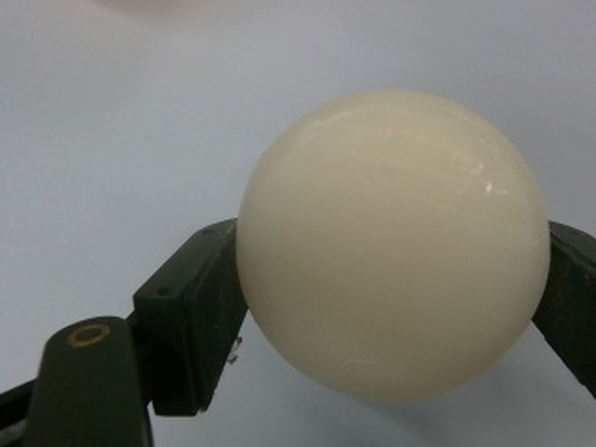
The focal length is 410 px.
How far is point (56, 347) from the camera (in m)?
0.061
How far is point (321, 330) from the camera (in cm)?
8.3
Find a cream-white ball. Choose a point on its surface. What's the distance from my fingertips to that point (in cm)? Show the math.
Where the fingertips would meet: at (385, 246), depth ≈ 11.2 cm
Cream-white ball: at (393, 237), depth ≈ 7.7 cm
Forward = object depth - fingertip depth = 7.7 - 11.2 = -3.5 cm
Right of the fingertips ≈ -0.1 cm
Down from the fingertips ≈ -0.4 cm
Total distance = √(forward² + right² + down²) = √((-3.5)² + (-0.1)² + (-0.4)²) = 3.5 cm
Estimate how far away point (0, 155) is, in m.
0.160
